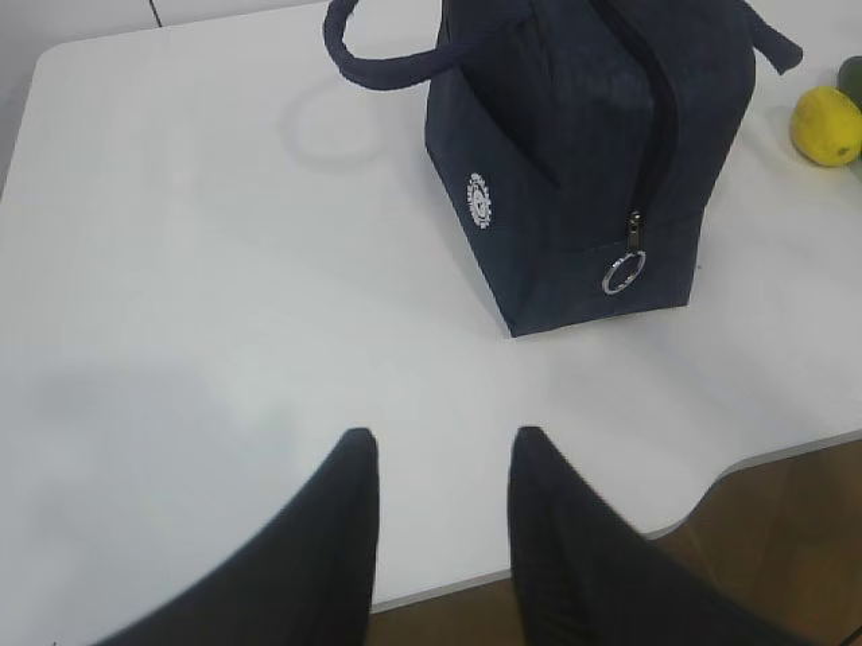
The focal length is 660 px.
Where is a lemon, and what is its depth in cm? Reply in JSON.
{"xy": [824, 124], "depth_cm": 49.4}
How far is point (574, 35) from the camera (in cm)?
30.1
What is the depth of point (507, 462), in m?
0.367
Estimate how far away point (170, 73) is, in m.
0.609
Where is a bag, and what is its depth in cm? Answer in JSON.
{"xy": [579, 162], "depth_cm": 31.1}
